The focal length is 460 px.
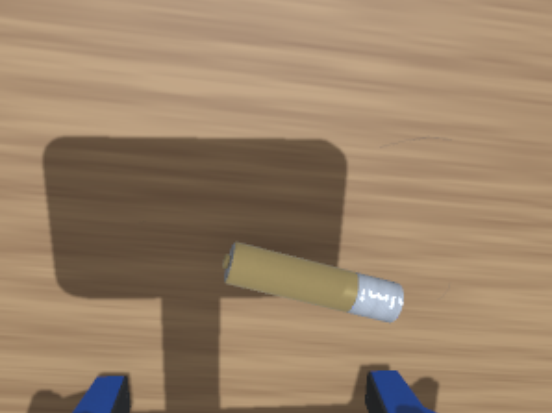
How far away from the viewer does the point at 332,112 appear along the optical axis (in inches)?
4.33

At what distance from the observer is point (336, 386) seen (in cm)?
13.1

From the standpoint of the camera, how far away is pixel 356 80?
10.9 cm

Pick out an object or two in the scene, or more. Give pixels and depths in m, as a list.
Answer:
- battery (312, 282): 0.110 m

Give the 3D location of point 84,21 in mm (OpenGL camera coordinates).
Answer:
(-40, 39, -99)

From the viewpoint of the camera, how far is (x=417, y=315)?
0.418 feet

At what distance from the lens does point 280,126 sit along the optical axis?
0.110 metres

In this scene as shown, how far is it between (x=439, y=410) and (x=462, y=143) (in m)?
0.079

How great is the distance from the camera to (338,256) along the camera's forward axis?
0.394 ft

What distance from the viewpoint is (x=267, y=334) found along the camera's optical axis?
12.4 centimetres

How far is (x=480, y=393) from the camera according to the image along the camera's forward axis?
137 mm

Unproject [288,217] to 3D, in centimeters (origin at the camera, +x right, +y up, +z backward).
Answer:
(0.3, -0.3, -11.6)

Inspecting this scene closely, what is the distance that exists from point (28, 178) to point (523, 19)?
0.117m
